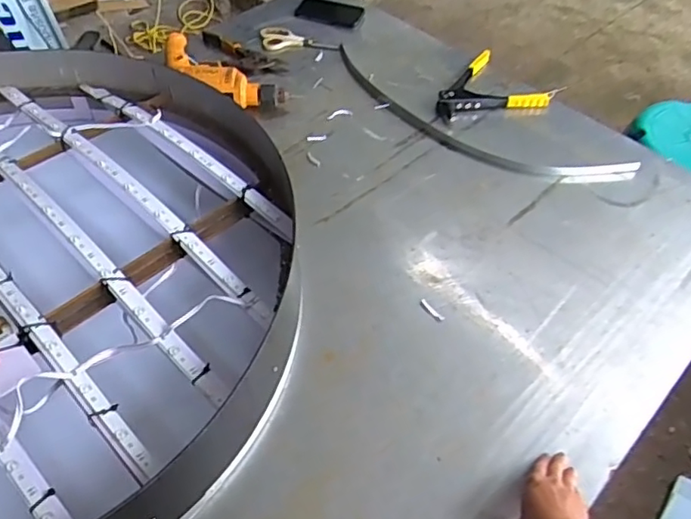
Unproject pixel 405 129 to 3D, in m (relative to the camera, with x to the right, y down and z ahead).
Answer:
(0.127, -0.273, 1.229)

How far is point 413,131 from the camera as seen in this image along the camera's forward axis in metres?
1.227

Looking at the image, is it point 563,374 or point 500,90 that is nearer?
point 563,374

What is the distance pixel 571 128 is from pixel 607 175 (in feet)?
0.603

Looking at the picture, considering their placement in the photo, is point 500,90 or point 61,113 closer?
point 61,113

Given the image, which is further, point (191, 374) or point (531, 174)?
point (531, 174)

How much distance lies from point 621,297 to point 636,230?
0.526 ft

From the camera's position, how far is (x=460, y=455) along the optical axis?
2.561 ft

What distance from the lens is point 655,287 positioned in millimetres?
983

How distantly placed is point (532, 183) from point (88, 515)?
3.025ft

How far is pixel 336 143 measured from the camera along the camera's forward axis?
3.949ft

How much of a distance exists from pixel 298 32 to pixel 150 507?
1.200 metres

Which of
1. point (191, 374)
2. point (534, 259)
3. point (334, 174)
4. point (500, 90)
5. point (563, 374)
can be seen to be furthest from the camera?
point (500, 90)

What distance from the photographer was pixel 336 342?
2.879ft

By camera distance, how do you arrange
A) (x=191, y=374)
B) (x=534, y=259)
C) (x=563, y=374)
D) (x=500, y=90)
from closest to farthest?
(x=191, y=374), (x=563, y=374), (x=534, y=259), (x=500, y=90)

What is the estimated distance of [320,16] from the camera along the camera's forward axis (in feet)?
5.081

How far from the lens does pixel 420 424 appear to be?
79.9 cm

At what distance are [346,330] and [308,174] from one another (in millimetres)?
360

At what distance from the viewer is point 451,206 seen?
108.8 centimetres

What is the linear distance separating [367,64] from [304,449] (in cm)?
98.4

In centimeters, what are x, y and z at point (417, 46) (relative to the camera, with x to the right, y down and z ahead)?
(18.2, -53.7, 147.2)

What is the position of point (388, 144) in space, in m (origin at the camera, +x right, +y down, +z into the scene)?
(0.089, -0.237, 1.199)

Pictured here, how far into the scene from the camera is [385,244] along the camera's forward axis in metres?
1.025
